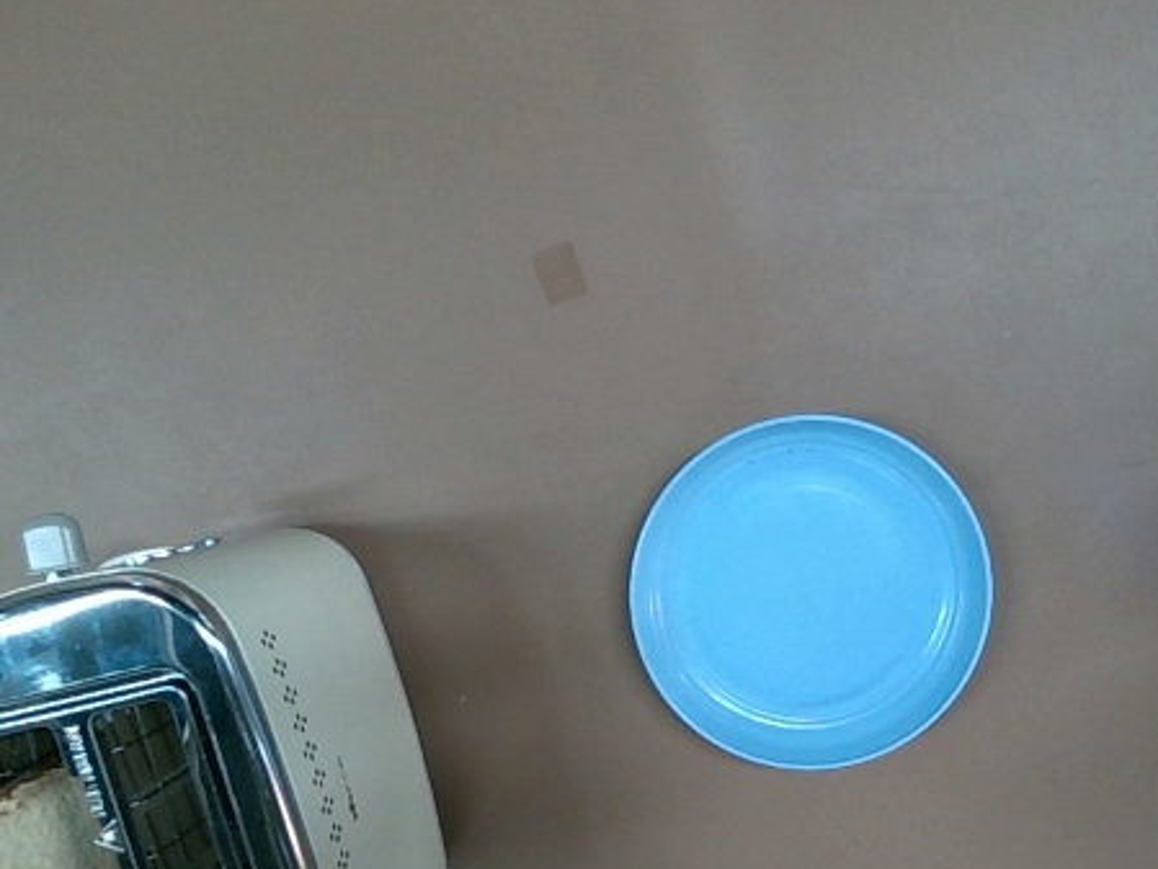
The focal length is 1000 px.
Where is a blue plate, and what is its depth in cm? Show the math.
Pixel: (811, 571)
Opposite edges: (630, 591), (991, 591)
Size in pixels = 991 − 630 = 361 px
Real size ≈ 19.8 cm
Depth = focal length × real size / size in pixels = 1000 × 19.8 / 361 = 54.8 cm
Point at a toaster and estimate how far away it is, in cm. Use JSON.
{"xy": [215, 687], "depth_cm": 40.5}
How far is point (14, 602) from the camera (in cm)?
40.9
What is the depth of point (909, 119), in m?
0.535
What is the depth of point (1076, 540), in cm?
56.2
